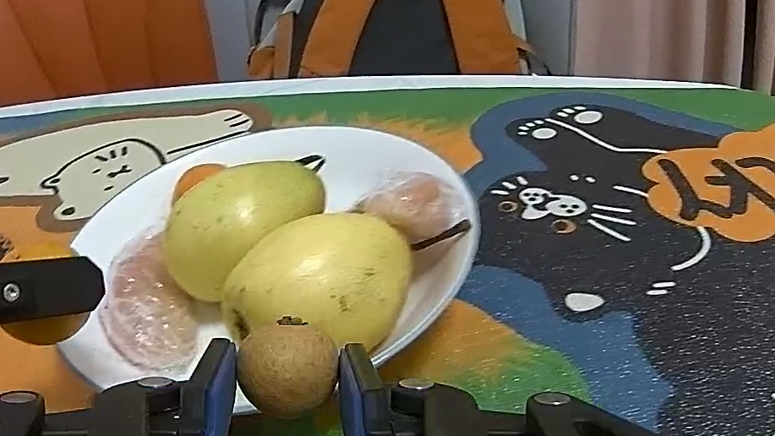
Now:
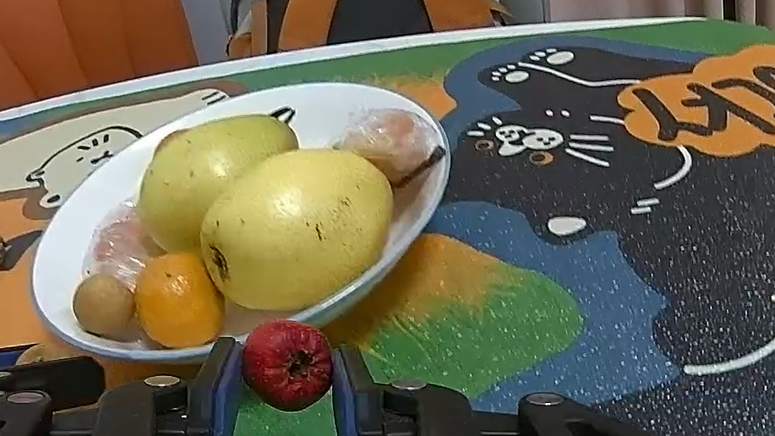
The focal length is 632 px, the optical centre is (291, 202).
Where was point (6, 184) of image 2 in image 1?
[20, 188]
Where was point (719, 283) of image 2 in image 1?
[725, 376]
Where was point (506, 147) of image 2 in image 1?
[530, 211]
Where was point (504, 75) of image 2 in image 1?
[531, 130]
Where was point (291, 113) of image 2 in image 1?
[320, 161]
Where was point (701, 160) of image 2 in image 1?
[719, 244]
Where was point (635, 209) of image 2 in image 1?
[651, 290]
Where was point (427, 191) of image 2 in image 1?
[450, 265]
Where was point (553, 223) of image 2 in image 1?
[571, 298]
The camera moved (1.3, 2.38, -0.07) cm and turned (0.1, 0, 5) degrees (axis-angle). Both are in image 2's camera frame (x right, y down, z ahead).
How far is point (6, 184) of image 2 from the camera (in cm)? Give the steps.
Same point in image 1: (20, 188)
Lens distortion: too large to triangulate
Estimated depth: about 49.3 cm
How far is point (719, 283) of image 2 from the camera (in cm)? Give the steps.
Same point in image 1: (725, 376)
Lens distortion: too large to triangulate
Estimated depth: about 20.6 cm
